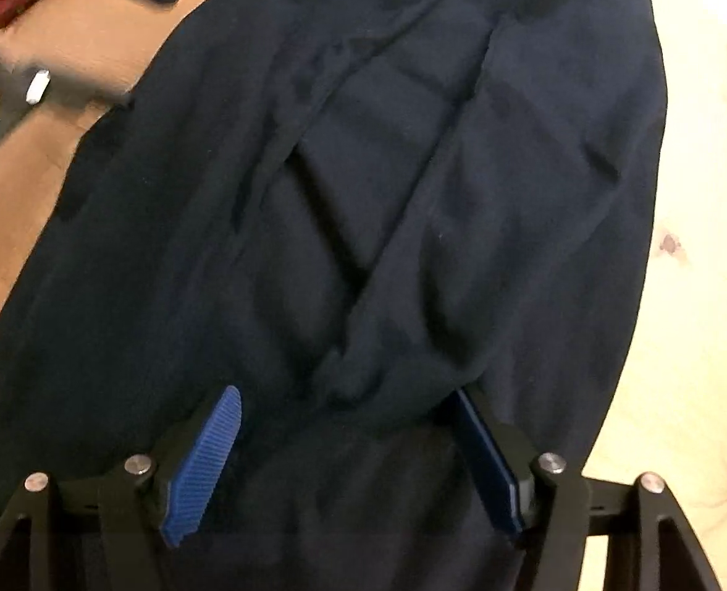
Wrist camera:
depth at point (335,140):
0.131 m
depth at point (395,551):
0.118 m
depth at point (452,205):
0.129 m
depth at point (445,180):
0.130 m
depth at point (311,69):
0.136 m
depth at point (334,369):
0.121 m
